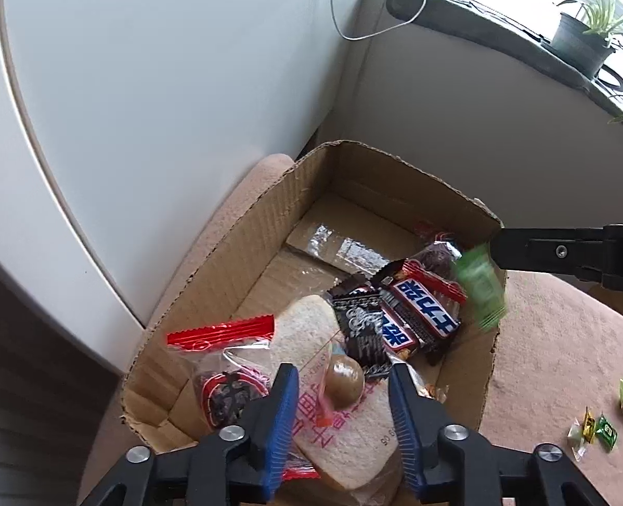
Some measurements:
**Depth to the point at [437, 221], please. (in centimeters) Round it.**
Approx. 27 cm.

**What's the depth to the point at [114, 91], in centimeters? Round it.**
Approx. 12 cm.

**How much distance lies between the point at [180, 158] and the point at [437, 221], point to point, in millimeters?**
Approx. 216 mm.

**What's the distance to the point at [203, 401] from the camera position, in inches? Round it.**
Approx. 5 in.

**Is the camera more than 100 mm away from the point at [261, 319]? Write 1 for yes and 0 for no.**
1

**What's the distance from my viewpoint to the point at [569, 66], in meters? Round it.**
Approx. 0.39 m.

